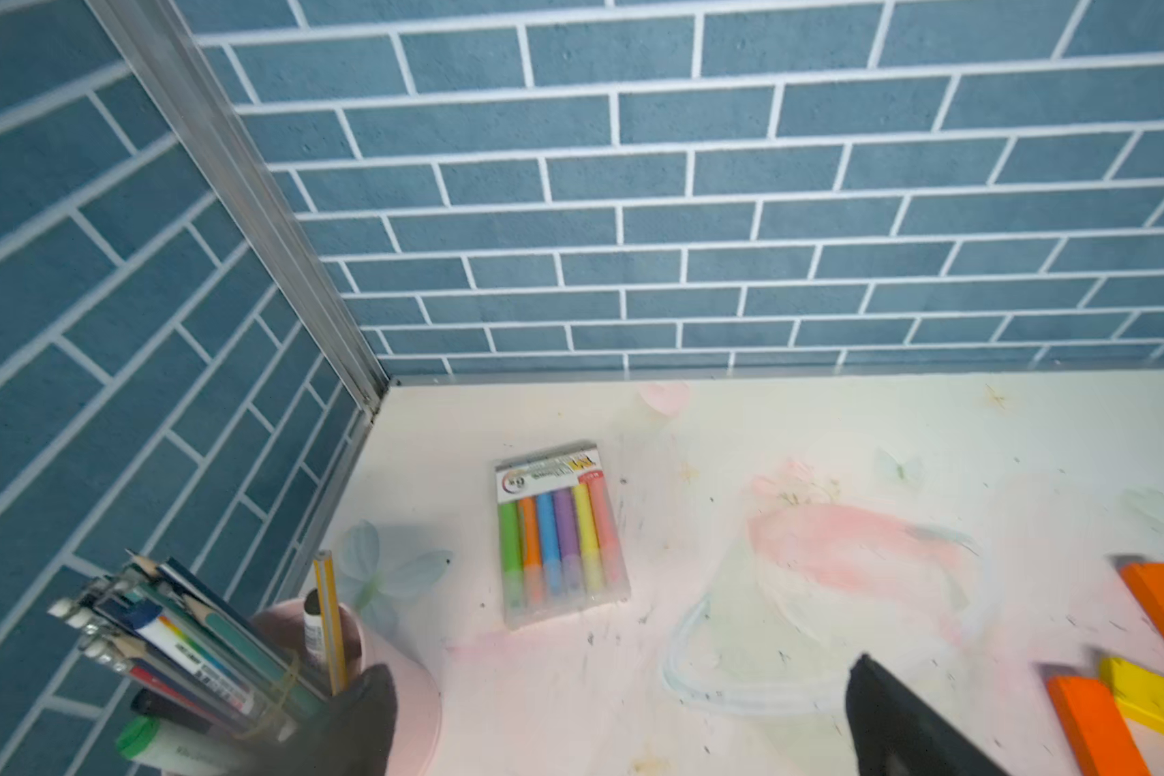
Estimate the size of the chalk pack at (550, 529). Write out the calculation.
Physical size ≈ 14.0 cm
Endpoints: (533, 453), (569, 612)
Size in pixels = √((569 − 533)² + (612 − 453)²) = 163 px
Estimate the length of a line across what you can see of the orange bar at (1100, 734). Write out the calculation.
Physical size ≈ 3.7 cm
Endpoints: (1072, 748), (1125, 723)
Size in pixels = √((1125 − 1072)² + (748 − 723)²) = 59 px
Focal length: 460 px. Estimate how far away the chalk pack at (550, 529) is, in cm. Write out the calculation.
Distance from the camera = focal length × physical size / size in pixels = 460 × 14.0 / 163 = 39.5 cm
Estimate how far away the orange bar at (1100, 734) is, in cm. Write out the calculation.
Distance from the camera = focal length × physical size / size in pixels = 460 × 3.7 / 59 = 28.8 cm
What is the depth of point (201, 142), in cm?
35.8
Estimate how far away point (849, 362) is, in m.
0.53
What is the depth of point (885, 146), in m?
0.37
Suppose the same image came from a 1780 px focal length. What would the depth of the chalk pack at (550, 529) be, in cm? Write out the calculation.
Distance from the camera = focal length × physical size / size in pixels = 1780 × 14.0 / 163 = 152.9 cm
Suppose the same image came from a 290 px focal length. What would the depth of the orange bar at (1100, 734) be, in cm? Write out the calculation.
Distance from the camera = focal length × physical size / size in pixels = 290 × 3.7 / 59 = 18.2 cm
